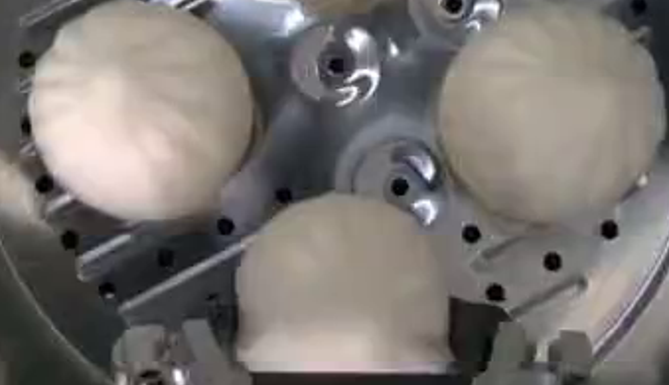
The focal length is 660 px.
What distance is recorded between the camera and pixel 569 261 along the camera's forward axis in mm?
245

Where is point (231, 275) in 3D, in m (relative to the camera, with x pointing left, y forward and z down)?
(0.039, 0.246, 0.031)

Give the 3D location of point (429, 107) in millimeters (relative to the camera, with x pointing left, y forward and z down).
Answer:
(-36, 251, -33)

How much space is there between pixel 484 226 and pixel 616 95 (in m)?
0.067

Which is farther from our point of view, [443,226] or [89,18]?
[443,226]

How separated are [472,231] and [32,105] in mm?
164

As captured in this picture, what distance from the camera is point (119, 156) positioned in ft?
0.691

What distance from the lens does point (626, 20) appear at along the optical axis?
0.245 metres

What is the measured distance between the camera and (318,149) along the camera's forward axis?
24.9 cm

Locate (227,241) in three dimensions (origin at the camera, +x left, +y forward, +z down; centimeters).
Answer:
(4.0, 24.6, 1.8)

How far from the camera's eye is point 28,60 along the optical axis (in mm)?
246

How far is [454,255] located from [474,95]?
0.062m

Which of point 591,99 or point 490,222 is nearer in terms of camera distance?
point 591,99

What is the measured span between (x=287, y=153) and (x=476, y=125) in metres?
0.071

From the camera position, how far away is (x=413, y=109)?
251 mm

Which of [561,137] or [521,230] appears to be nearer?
[561,137]

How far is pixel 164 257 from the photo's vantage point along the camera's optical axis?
247 millimetres

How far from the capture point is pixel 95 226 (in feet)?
0.799

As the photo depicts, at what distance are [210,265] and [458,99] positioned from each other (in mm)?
109

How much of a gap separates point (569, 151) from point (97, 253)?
170 mm

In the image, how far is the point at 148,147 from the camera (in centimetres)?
21.1
